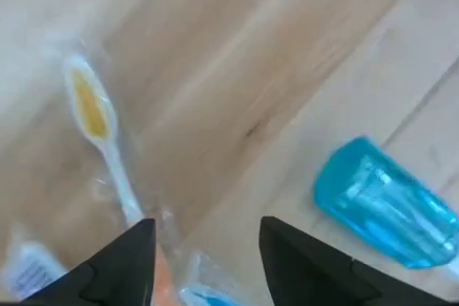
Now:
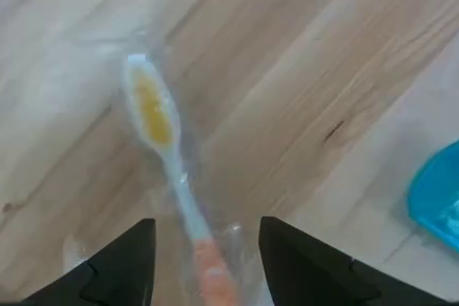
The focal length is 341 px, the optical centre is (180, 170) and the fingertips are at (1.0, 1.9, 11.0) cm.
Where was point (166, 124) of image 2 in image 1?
[104, 120]
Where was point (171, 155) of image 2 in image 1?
[109, 148]
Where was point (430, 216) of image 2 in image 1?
[331, 203]
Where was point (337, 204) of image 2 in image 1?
[258, 193]
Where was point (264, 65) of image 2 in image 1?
[191, 72]
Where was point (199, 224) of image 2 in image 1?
[134, 210]
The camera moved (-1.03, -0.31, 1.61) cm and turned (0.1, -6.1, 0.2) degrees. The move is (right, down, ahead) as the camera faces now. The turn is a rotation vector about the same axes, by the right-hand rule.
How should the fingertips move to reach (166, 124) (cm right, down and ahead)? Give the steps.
Same point in image 1: (104, 120)
Lens distortion: small
Corrected for the turn = (104, 120) rotated by (-0.1, 6.1, -0.2) degrees = (141, 122)
Disparity in x = 141 - 166 = -25 px
Pixels from centre = 141 - 180 = -39 px
Depth = (focal length · move right - pixels from centre · move ahead) / disparity = (341 · (-1.03) - (-39) · 1.61) / (-25) = (-351.23 - (-62.79)) / (-25) = -288.44 / (-25) = 11.5 cm
Right of the camera = (x - centre x) · depth / focal length = (166 - 180) · 11.5 / 341 = -0.5 cm
Down from the camera = (y - centre y) · depth / focal length = (124 - 170) · 11.5 / 341 = -1.6 cm
Offset = (right, down, depth) - fingertips = (-0.5, -1.6, 11.5) - (1.0, 1.9, 11.0) = (-1.5, -3.5, 0.5) cm
Is that point where the fingertips would close? no
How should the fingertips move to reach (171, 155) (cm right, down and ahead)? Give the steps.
Same point in image 1: (109, 148)
Lens distortion: small
Corrected for the turn = (109, 148) rotated by (-0.1, 6.1, -0.2) degrees = (146, 149)
Disparity in x = 146 - 171 = -25 px
Pixels from centre = 146 - 180 = -34 px
Depth = (focal length · move right - pixels from centre · move ahead) / disparity = (341 · (-1.03) - (-34) · 1.61) / (-25) = (-351.23 - (-54.74)) / (-25) = -296.49 / (-25) = 11.9 cm
Right of the camera = (x - centre x) · depth / focal length = (171 - 180) · 11.9 / 341 = -0.3 cm
Down from the camera = (y - centre y) · depth / focal length = (155 - 170) · 11.9 / 341 = -0.5 cm
Offset = (right, down, depth) - fingertips = (-0.3, -0.5, 11.9) - (1.0, 1.9, 11.0) = (-1.3, -2.4, 0.9) cm
Is that point where the fingertips would close? no
